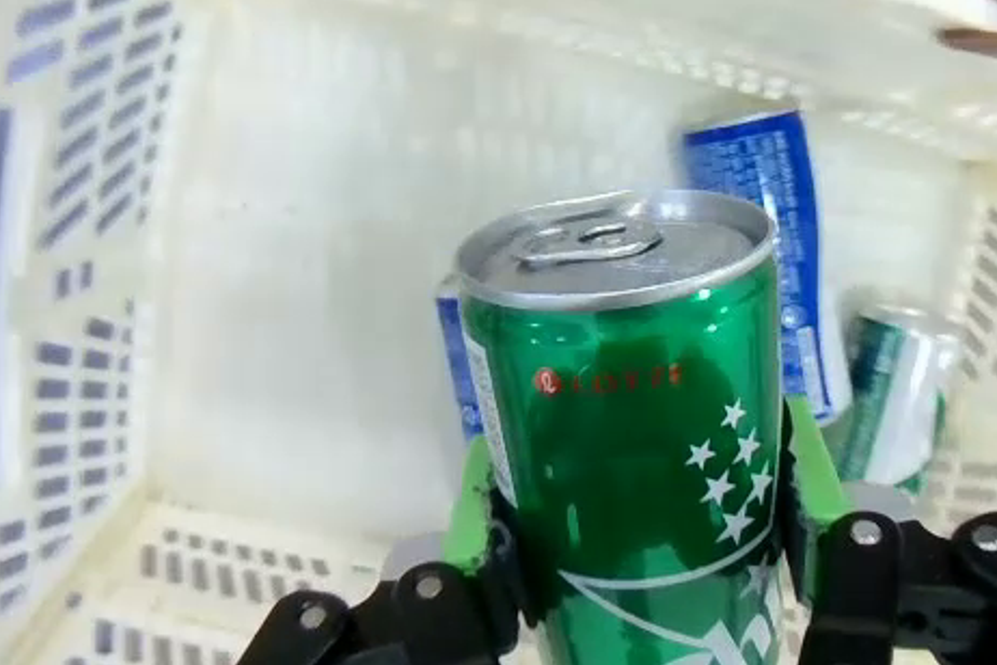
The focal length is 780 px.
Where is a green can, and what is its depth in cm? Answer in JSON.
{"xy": [616, 309], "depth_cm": 10.4}
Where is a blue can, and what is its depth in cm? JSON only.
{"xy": [756, 158], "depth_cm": 29.5}
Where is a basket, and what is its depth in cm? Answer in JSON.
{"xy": [257, 29], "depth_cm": 29.7}
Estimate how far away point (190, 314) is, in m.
0.307
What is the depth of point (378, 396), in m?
0.328
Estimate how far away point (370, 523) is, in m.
0.334
